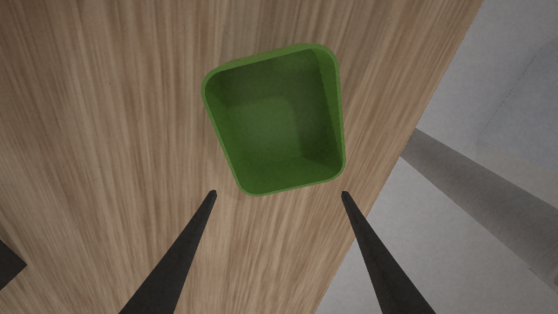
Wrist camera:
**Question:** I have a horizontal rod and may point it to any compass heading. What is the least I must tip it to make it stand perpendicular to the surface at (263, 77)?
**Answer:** 90 degrees.

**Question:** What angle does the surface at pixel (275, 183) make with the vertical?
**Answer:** 0 degrees.

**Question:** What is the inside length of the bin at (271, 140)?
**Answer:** 8.6 centimetres.

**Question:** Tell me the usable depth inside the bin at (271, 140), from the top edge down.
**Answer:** 4.1 centimetres.

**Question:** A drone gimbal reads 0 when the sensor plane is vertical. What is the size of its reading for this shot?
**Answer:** 61 degrees.

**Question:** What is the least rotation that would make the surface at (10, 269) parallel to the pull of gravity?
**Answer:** 0 degrees.

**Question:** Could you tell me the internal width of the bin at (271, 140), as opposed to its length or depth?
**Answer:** 7.4 centimetres.

